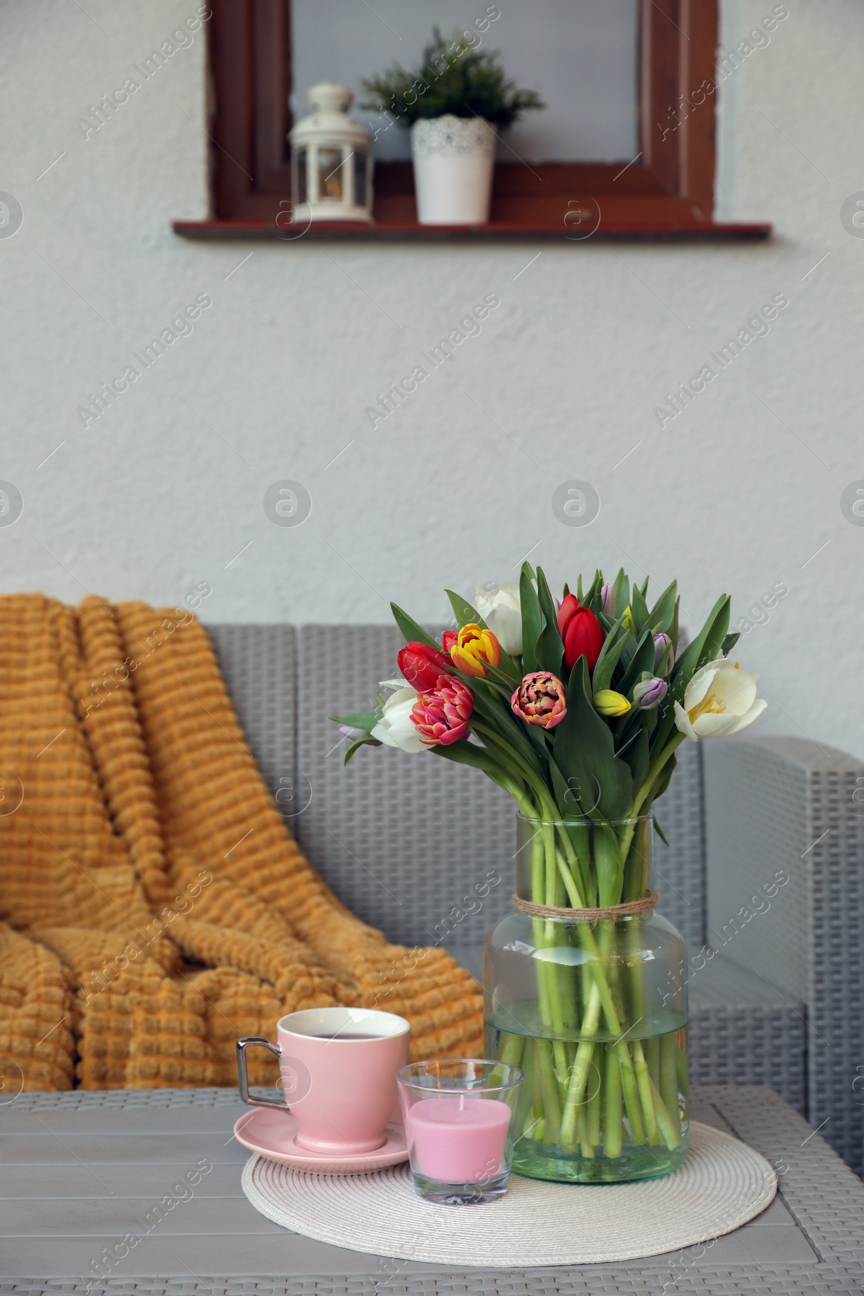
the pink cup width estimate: 0.11 metres
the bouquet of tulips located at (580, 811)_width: 0.30 metres
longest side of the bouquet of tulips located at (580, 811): 0.43 metres
